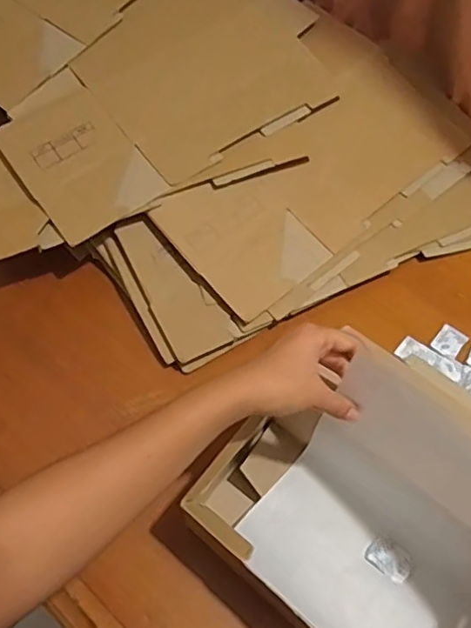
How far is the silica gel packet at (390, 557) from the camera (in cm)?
53.6
